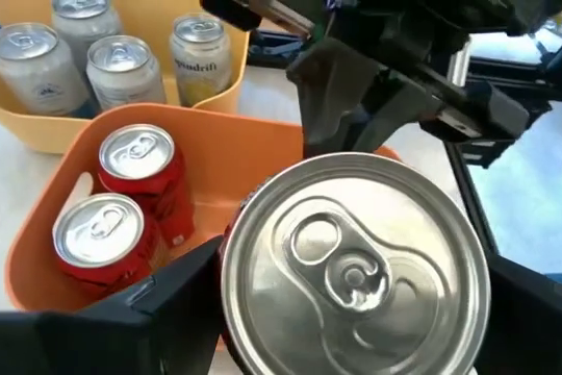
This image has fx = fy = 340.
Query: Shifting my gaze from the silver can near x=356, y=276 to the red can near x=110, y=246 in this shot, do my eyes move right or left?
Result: left
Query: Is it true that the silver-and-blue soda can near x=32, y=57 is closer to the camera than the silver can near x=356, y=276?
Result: no
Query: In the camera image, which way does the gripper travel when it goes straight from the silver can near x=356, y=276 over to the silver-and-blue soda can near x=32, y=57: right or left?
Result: left
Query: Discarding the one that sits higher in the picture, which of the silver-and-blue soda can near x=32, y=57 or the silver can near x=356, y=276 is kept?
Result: the silver can
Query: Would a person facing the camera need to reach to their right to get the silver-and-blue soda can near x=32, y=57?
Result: yes
